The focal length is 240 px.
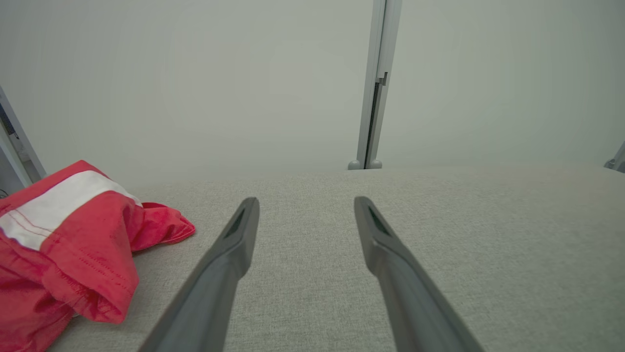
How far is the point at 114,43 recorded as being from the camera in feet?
1.84

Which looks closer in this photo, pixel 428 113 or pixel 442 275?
pixel 442 275

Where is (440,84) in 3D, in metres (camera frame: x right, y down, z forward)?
(0.371, -0.298, 0.688)

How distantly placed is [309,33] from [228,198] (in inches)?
18.88

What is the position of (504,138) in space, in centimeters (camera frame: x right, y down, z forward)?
(65.1, -16.5, 79.4)

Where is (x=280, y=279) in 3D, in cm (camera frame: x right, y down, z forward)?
(-3.1, 8.9, 23.0)

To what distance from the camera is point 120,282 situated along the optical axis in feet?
0.58

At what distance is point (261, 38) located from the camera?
59.1cm

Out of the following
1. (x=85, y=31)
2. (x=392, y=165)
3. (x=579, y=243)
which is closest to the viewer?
(x=579, y=243)

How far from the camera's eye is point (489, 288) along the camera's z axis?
21.8 cm

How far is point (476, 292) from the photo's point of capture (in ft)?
0.71

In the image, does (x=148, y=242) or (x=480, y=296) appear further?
(x=148, y=242)

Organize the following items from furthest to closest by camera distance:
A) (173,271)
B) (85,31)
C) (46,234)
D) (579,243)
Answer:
(85,31) → (579,243) → (173,271) → (46,234)

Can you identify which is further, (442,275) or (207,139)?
(207,139)

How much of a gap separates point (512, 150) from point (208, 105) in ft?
3.31

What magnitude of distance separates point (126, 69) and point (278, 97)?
15.42 inches

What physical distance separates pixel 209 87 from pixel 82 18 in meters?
0.32

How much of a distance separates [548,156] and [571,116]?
148 millimetres

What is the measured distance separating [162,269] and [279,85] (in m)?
0.55

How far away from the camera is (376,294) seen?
215 millimetres

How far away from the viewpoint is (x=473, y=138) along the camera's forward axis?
2.575 feet

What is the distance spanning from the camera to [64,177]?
21.1cm

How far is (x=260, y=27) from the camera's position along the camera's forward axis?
579 mm
